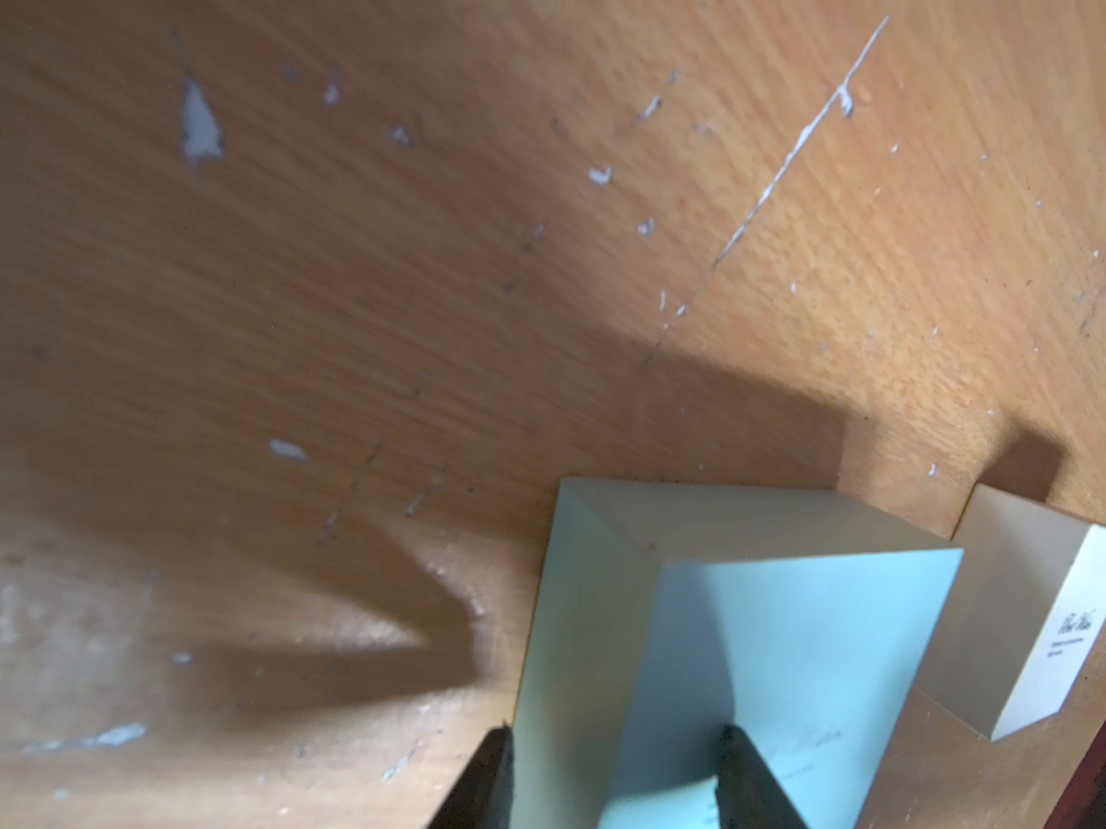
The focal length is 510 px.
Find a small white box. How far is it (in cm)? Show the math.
Pixel: (1042, 615)
Edge pixels: (967, 725), (1061, 512)
Apparent size = √((1061 - 967)² + (725 - 512)²) = 233 px
True size ≈ 8.1 cm
Depth = focal length × true size / apparent size = 510 × 8.1 / 233 = 17.7 cm
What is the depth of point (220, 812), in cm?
8.8
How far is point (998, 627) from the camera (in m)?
0.187
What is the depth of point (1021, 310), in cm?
17.3
